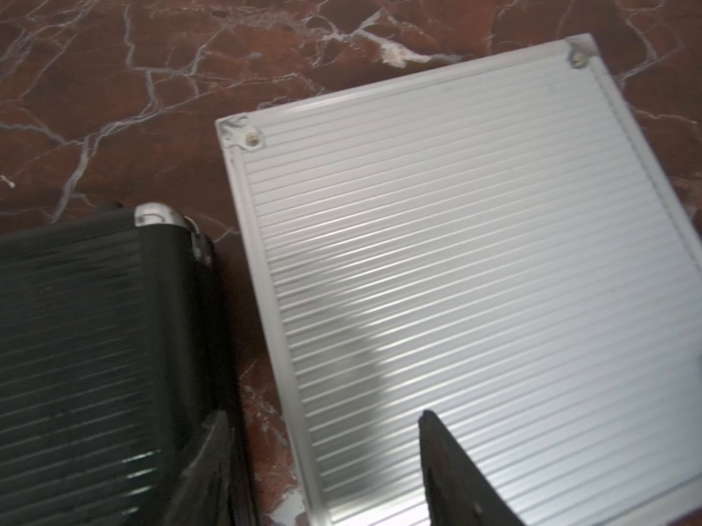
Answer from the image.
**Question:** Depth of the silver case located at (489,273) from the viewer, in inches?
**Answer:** 5.2

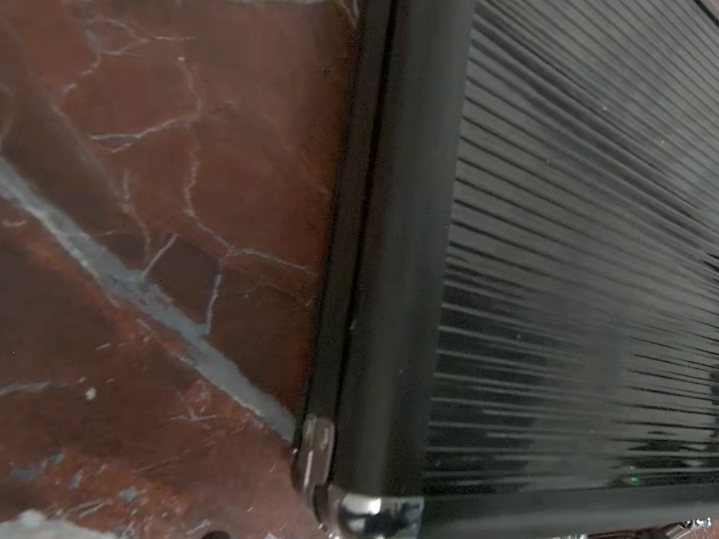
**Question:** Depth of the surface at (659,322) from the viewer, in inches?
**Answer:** 5.2

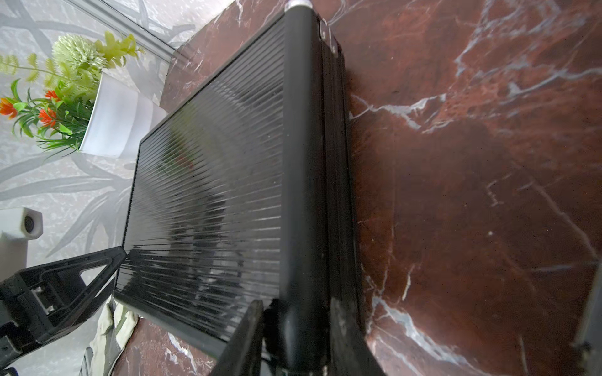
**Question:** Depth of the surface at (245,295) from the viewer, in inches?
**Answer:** 4.5

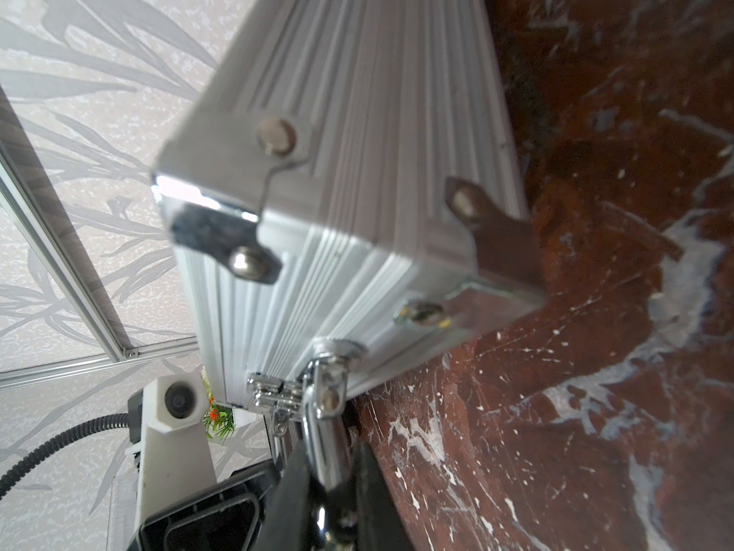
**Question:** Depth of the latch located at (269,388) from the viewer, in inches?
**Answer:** 4.3

